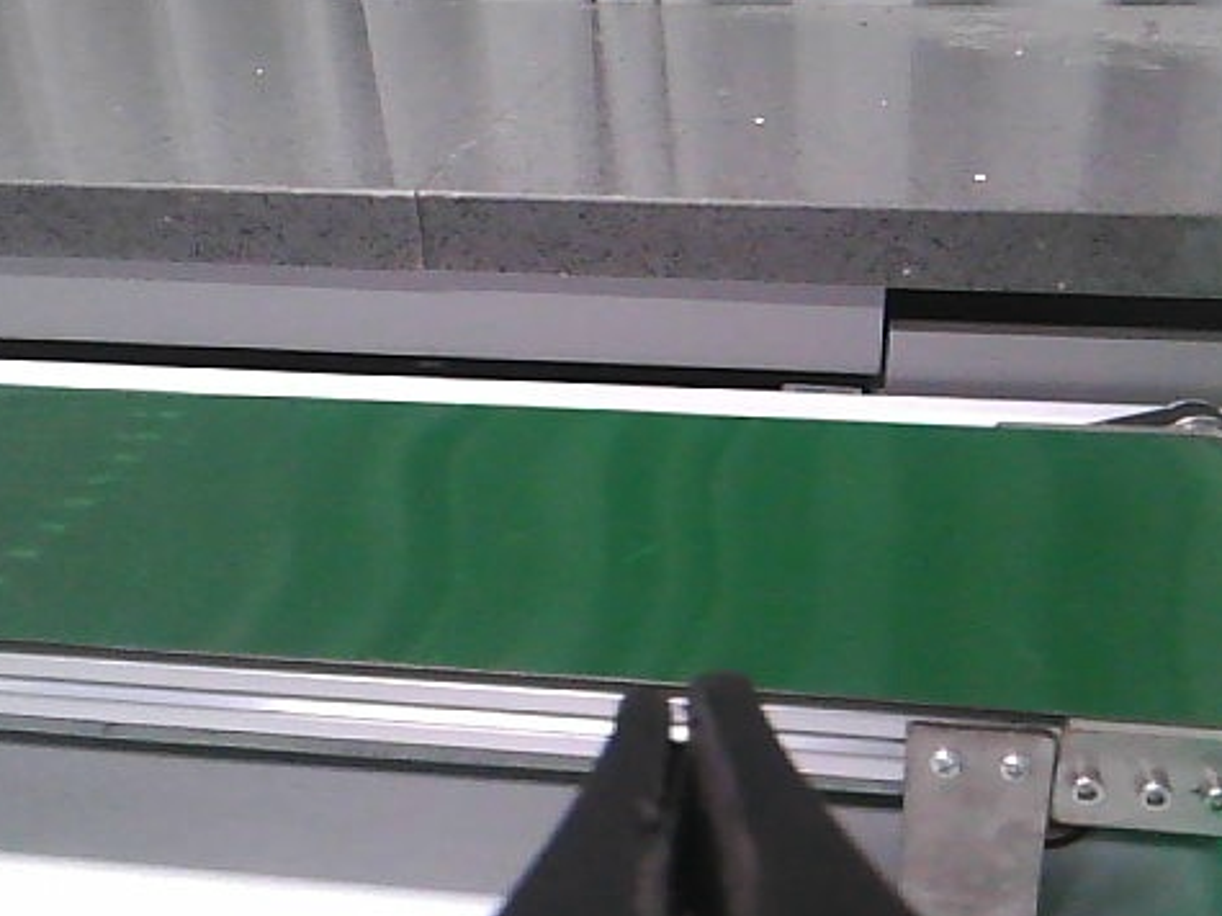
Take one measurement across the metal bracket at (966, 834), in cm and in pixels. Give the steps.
Real span: about 3.3 cm
Edge pixels: (902, 830), (1043, 841)
Span in pixels = sqrt((1043 - 902)^2 + (841 - 830)^2) = 141 px
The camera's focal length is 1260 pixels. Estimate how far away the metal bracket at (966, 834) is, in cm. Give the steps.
Distance from the camera = focal length * real span / span in pixels = 1260 * 3.3 / 141 = 29.5 cm
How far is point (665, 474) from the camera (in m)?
0.40
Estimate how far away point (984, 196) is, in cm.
57.9
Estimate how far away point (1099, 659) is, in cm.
31.1
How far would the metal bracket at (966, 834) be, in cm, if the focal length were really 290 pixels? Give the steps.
Distance from the camera = focal length * real span / span in pixels = 290 * 3.3 / 141 = 6.8 cm
